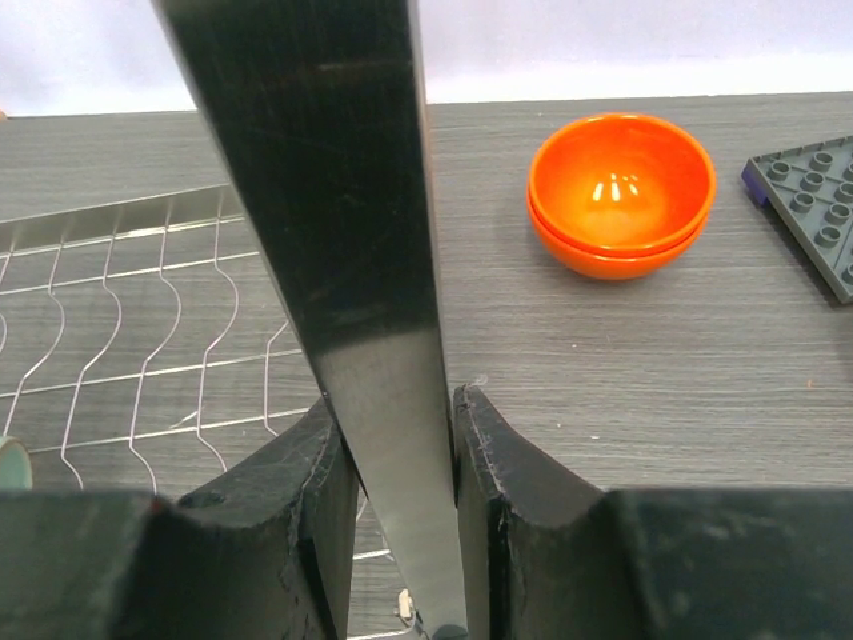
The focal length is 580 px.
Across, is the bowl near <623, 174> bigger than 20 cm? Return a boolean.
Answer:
False
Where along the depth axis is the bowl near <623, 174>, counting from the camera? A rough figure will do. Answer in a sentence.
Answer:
I'd estimate 39 cm.
